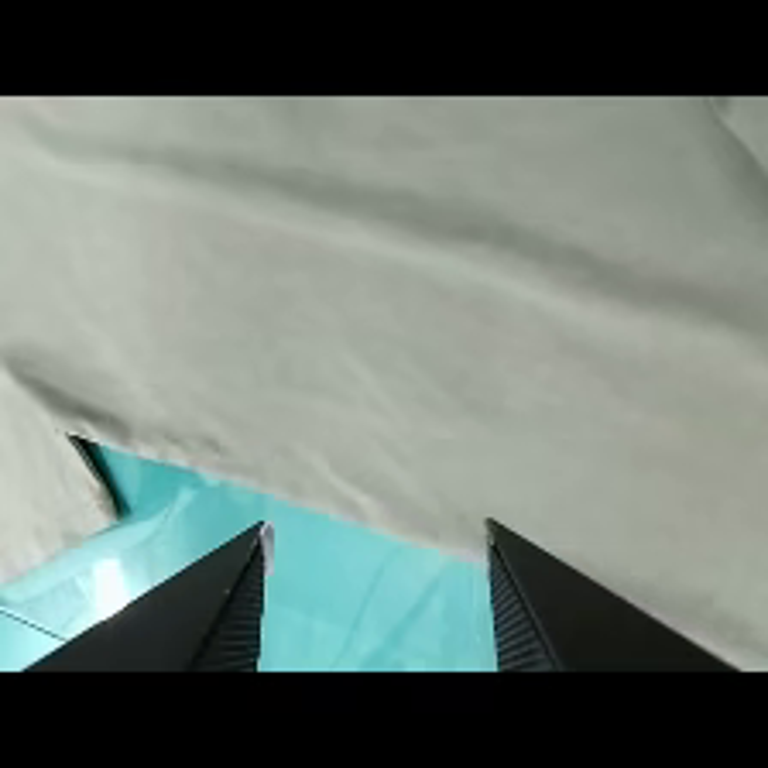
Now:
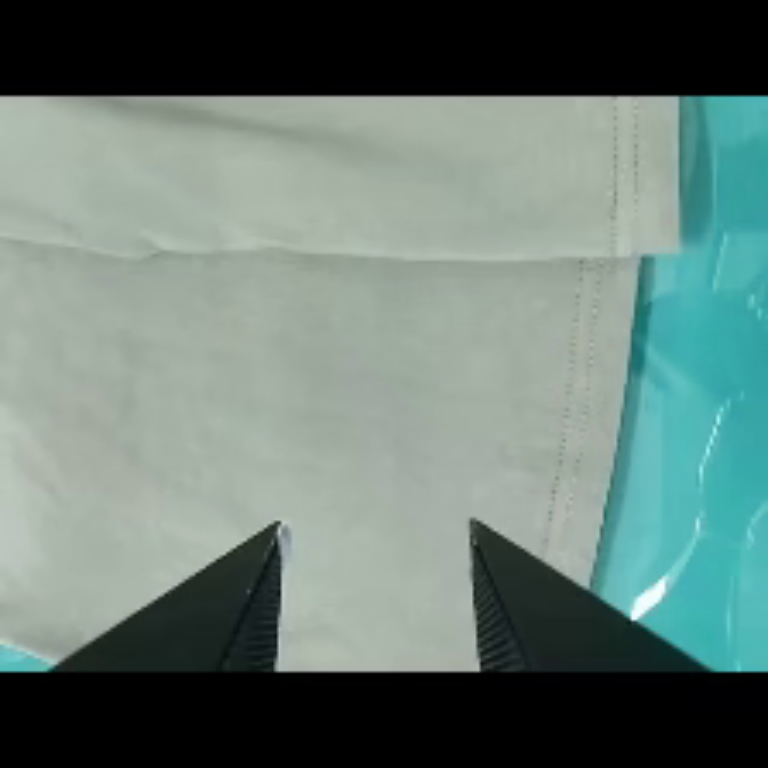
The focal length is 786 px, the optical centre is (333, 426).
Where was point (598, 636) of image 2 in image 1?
on the gripper
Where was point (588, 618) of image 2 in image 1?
on the gripper
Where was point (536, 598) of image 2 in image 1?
on the gripper
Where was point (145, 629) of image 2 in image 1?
on the gripper
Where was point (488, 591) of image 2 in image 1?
on the gripper
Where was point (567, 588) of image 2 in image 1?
on the gripper
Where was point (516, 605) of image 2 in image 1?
on the gripper
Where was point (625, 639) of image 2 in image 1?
on the gripper
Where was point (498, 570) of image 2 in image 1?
on the gripper
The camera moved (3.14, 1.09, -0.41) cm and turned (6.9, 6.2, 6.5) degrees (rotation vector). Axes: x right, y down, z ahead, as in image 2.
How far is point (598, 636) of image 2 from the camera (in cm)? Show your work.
In image 1: it moves with the camera, so can't triangulate
Depth ≈ 11.2 cm
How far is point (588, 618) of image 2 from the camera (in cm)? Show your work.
In image 1: it moves with the camera, so can't triangulate
Depth ≈ 11.8 cm
